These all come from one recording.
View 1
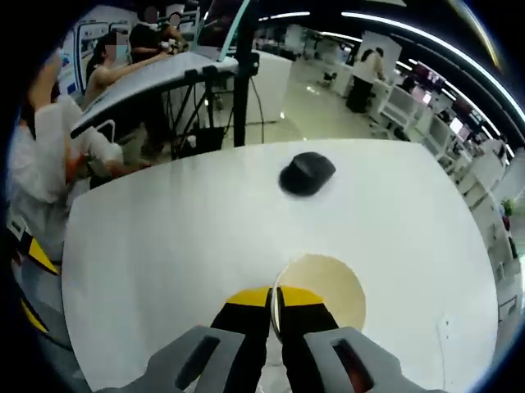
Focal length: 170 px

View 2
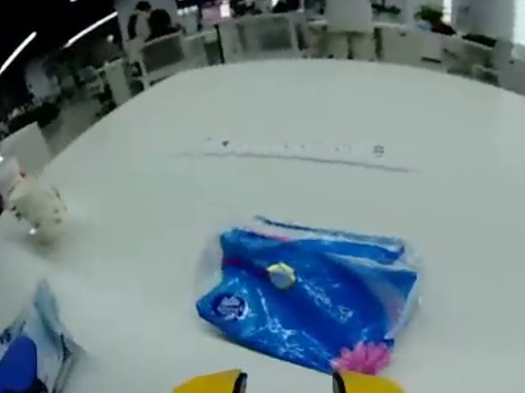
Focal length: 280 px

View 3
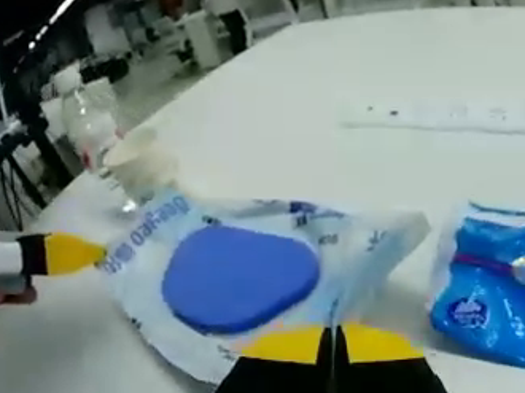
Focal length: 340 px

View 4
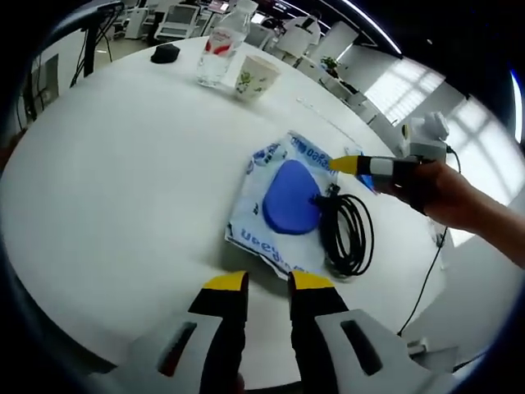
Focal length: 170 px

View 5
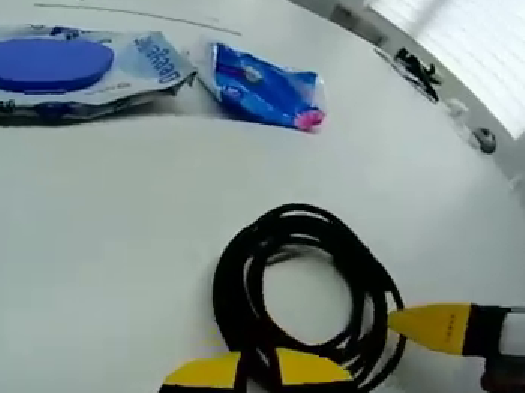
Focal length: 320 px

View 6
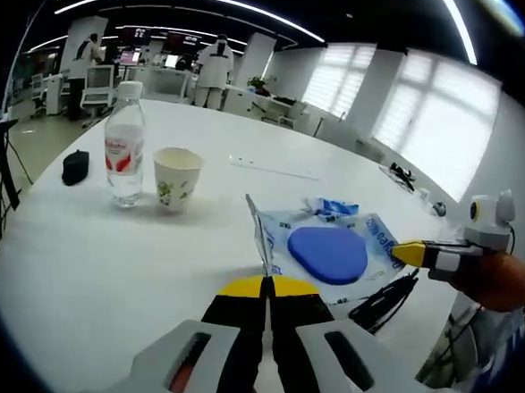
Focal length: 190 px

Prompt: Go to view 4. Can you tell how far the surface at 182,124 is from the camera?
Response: about 18.3 centimeters

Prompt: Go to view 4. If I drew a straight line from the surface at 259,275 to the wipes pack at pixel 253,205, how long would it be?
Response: about 6.6 centimeters

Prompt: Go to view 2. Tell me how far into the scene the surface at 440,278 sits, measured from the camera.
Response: about 17.0 centimeters

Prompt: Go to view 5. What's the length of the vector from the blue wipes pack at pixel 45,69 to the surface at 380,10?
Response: about 294.5 centimeters

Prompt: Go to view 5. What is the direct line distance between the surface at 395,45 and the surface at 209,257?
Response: about 275.3 centimeters

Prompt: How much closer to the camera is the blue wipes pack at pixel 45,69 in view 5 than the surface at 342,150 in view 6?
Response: 104.4 centimeters

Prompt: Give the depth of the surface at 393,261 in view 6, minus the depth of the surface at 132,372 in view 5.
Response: 9.1 centimeters

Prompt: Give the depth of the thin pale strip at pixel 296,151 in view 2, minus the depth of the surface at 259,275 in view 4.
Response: 19.2 centimeters

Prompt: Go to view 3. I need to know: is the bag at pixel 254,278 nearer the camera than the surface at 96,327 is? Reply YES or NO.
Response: YES

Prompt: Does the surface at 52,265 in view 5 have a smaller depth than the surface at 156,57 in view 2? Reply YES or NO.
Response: YES

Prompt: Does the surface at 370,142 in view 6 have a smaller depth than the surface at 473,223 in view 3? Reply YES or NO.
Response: NO

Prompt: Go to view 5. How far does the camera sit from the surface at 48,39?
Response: about 18.8 centimeters

